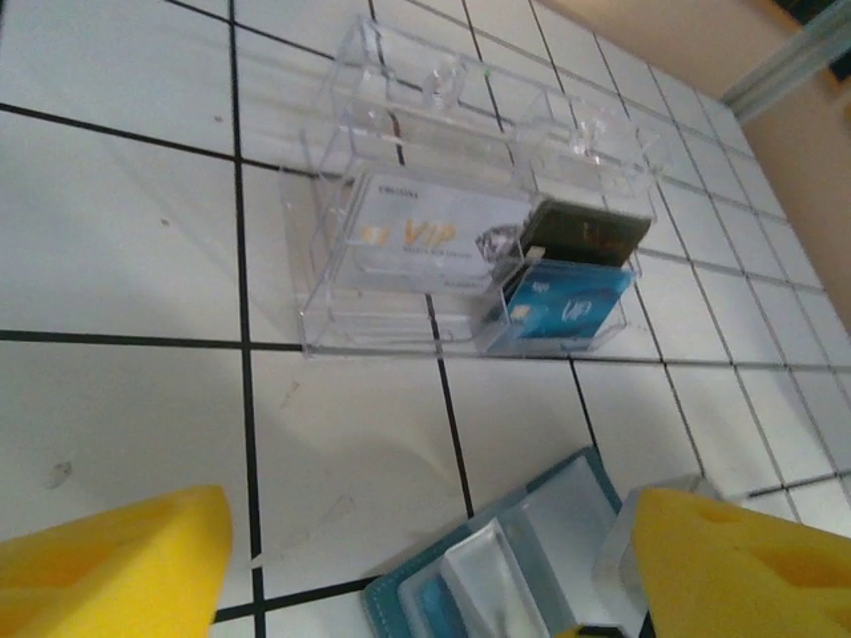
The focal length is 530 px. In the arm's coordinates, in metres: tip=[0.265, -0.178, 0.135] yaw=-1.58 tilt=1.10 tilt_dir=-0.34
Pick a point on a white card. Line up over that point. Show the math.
White card: at (426, 239)
Spot straight below the gripper: (238, 571)
Error right in the picture ≈ 0.044 m
Error up in the picture ≈ 0.132 m
Picture right, in the arm's axes = (cos(yaw), sin(yaw)) = (cos(-1.58), sin(-1.58)) = (-0.009, -1.000)
Picture up, in the arm's axes = (-sin(yaw), cos(yaw)) = (1.000, -0.009)
Move = error right · picture right + error up · picture up = 0.044 · (-0.009, -1.000) + 0.132 · (1.000, -0.009) = (0.132, -0.045) m
New position = tip + move = (0.265, -0.178) + (0.132, -0.045) = (0.397, -0.223) m
Distance to move = √(0.132² + (-0.045)²) = 0.139 m
Lined up already (within 0.02 m)? 0.139 ≥ 0.02, so no
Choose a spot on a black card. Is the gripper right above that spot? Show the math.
Black card: at (585, 237)
Spot straight below the gripper: (238, 571)
Error right in the picture ≈ 0.134 m
Error up in the picture ≈ 0.164 m
Picture right, in the arm's axes = (cos(yaw), sin(yaw)) = (cos(-1.58), sin(-1.58)) = (-0.009, -1.000)
Picture up, in the arm's axes = (-sin(yaw), cos(yaw)) = (1.000, -0.009)
Move = error right · picture right + error up · picture up = 0.134 · (-0.009, -1.000) + 0.164 · (1.000, -0.009) = (0.163, -0.135) m
New position = tip + move = (0.265, -0.178) + (0.163, -0.135) = (0.428, -0.313) m
Distance to move = √(0.163² + (-0.135)²) = 0.212 m
Lined up (within 0.02 m)? 0.212 ≥ 0.02, so no
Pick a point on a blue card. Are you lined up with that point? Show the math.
Blue card: at (565, 305)
Spot straight below the gripper: (238, 571)
Error right in the picture ≈ 0.146 m
Error up in the picture ≈ 0.141 m
Picture right, in the arm's axes = (cos(yaw), sin(yaw)) = (cos(-1.58), sin(-1.58)) = (-0.009, -1.000)
Picture up, in the arm's axes = (-sin(yaw), cos(yaw)) = (1.000, -0.009)
Move = error right · picture right + error up · picture up = 0.146 · (-0.009, -1.000) + 0.141 · (1.000, -0.009) = (0.140, -0.147) m
New position = tip + move = (0.265, -0.178) + (0.140, -0.147) = (0.405, -0.325) m
Distance to move = √(0.140² + (-0.147)²) = 0.203 m
Lined up (within 0.02 m)? 0.203 ≥ 0.02, so no
